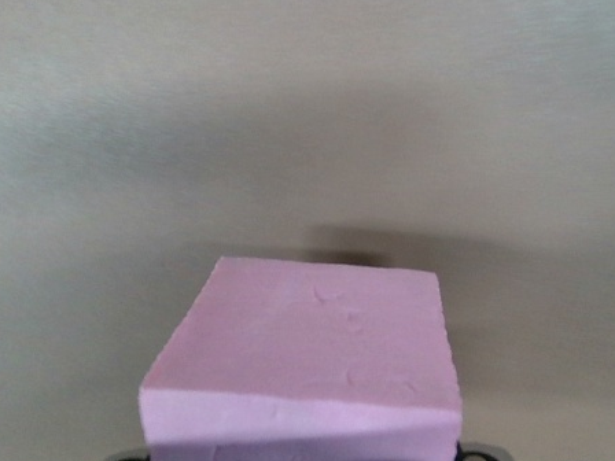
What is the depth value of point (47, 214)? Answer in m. Around 0.206 meters.
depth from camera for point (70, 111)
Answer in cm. Around 19.2 centimeters.
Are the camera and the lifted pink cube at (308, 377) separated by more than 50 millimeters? Yes.
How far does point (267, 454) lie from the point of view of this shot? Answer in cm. Around 10.3 centimeters.
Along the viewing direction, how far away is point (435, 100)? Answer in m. Around 0.167 meters.
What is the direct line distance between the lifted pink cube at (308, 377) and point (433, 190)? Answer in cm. Around 9.4 centimeters.
